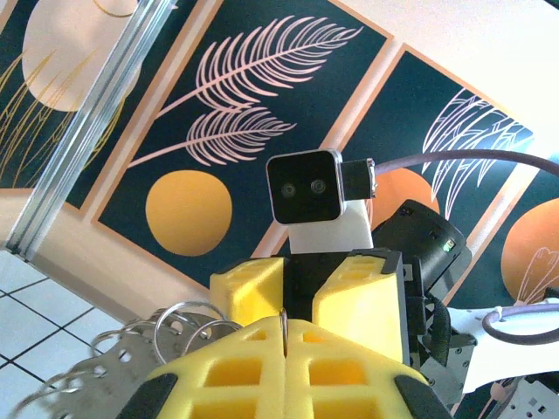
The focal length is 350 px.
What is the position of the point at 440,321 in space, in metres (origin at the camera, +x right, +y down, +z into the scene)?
(0.127, 0.086, 0.267)

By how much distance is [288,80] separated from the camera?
675 millimetres

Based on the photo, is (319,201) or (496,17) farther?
(496,17)

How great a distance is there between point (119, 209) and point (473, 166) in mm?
720

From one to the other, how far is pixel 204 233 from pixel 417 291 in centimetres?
56.6

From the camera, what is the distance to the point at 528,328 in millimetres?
318

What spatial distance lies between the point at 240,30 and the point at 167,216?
1.303 feet

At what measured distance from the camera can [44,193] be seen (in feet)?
2.225

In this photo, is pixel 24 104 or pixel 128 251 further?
pixel 128 251

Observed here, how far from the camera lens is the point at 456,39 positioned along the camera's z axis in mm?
659

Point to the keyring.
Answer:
(179, 319)

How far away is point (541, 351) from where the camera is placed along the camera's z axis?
12.32 inches

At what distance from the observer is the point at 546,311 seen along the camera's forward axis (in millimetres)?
347

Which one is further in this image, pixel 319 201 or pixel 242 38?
pixel 242 38

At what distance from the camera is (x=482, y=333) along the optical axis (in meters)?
0.299

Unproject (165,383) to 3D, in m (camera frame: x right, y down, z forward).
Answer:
(-0.020, 0.031, 0.061)

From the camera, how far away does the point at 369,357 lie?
0.071m

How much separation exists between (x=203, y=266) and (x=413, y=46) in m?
0.602
